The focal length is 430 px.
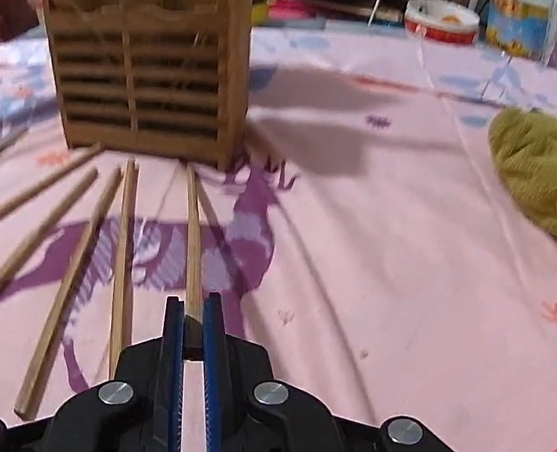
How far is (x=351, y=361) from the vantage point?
0.192 meters

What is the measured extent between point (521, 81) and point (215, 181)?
451mm

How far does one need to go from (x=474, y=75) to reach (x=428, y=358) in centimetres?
43.1

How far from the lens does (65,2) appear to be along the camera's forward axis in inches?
9.89

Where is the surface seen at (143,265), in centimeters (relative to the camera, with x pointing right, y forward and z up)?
(-7.4, 22.9, -2.2)

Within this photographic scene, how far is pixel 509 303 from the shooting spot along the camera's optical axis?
222 millimetres

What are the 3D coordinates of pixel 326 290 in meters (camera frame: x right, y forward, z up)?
(0.026, 0.224, -0.034)

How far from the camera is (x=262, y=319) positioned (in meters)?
0.208

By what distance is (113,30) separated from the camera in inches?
10.13

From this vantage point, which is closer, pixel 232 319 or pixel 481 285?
pixel 232 319

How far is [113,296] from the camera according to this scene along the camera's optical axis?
20.9cm

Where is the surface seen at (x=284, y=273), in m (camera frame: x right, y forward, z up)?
(0.004, 0.231, -0.026)

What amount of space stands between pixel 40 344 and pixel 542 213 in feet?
1.068

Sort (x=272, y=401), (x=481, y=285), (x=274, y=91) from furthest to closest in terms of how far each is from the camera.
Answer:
(x=274, y=91) → (x=481, y=285) → (x=272, y=401)

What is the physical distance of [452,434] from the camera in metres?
0.164

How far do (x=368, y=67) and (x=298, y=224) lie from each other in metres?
0.300

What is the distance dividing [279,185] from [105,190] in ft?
0.389

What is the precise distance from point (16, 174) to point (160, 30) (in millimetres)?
159

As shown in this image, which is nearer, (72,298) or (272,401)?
(272,401)

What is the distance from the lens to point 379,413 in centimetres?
17.2

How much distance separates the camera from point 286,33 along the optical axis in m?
0.539

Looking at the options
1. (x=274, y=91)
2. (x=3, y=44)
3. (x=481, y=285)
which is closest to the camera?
(x=481, y=285)

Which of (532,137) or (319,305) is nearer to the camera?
(319,305)
